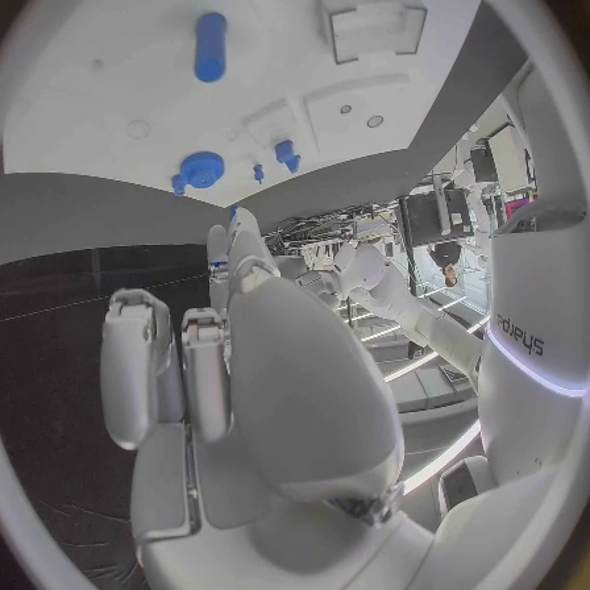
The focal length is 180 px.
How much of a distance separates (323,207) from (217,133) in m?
0.47

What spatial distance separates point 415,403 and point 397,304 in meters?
3.91

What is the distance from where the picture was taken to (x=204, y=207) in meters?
0.34

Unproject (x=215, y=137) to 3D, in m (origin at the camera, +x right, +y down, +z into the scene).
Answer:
(-0.088, -0.143, 0.157)

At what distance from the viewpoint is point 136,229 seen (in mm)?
300

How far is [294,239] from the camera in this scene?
0.84 m

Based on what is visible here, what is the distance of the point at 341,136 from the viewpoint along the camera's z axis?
200mm

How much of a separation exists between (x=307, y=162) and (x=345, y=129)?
0.09 m

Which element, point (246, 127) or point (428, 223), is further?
point (428, 223)

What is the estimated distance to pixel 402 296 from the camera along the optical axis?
16.87 inches

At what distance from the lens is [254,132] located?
162 mm

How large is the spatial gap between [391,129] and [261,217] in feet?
1.42

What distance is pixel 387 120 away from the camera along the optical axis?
0.559 ft

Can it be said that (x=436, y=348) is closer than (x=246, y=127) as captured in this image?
No

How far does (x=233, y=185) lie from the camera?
0.924ft

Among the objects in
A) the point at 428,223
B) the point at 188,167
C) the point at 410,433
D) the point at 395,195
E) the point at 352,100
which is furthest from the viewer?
the point at 410,433

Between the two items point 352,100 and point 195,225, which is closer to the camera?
point 352,100

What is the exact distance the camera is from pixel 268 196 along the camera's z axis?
1.272 ft

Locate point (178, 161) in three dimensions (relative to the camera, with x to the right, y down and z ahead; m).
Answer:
(-0.145, -0.135, 0.168)

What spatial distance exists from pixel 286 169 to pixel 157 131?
0.679 ft

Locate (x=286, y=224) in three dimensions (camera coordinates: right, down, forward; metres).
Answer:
(-0.034, -0.235, 0.716)

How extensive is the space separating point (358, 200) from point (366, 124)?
0.42 meters

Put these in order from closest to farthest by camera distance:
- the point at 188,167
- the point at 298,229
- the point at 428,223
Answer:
1. the point at 188,167
2. the point at 298,229
3. the point at 428,223
